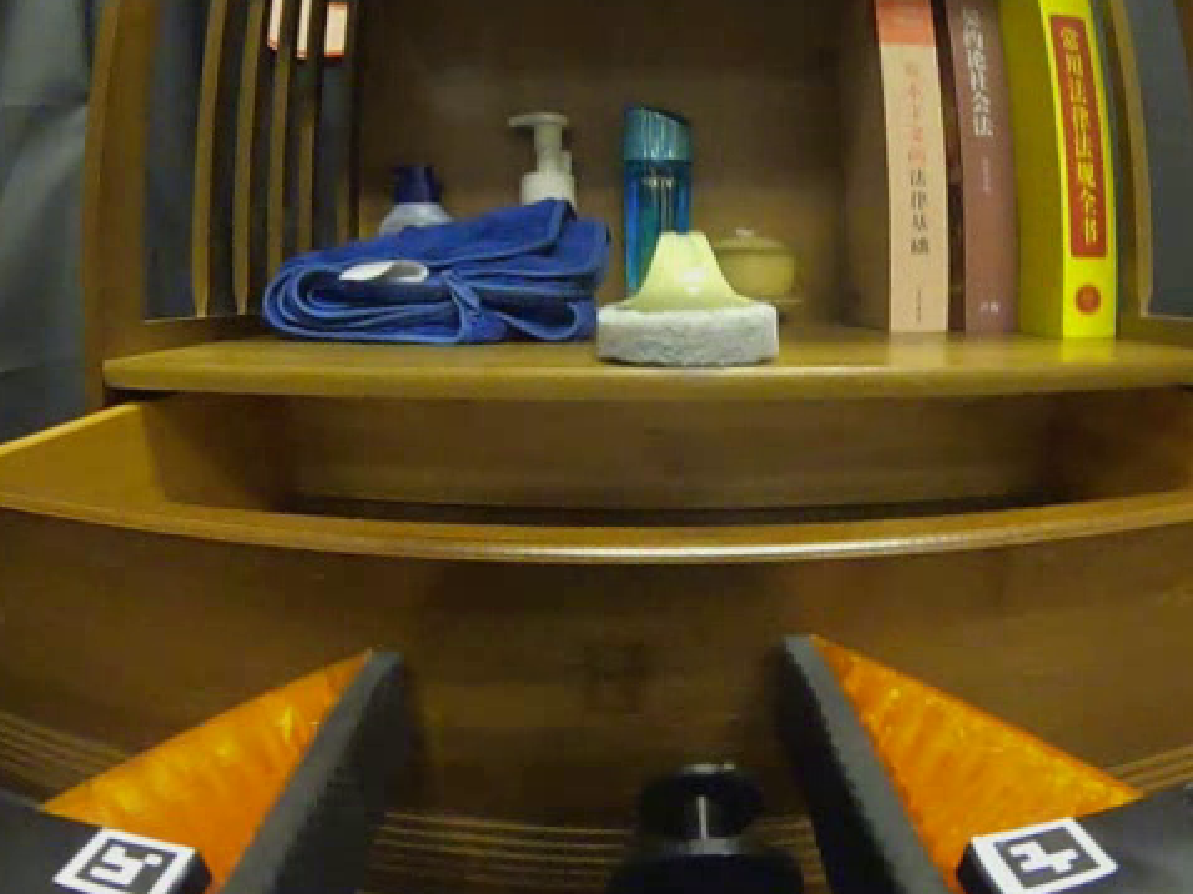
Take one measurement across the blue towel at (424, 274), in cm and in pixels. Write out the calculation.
Physical span ~ 19.0 cm
Edges: (272, 279), (599, 269)
Span in pixels = sqrt((599 - 272)**2 + (279 - 269)**2) = 327 px
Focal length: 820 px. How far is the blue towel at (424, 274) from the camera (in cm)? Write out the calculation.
Depth = focal length * physical span / span in pixels = 820 * 19.0 / 327 = 47.6 cm
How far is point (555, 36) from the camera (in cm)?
68.6
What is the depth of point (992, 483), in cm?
49.0
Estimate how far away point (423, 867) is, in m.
0.164
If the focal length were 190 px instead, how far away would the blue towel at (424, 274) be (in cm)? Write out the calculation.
Depth = focal length * physical span / span in pixels = 190 * 19.0 / 327 = 11.0 cm
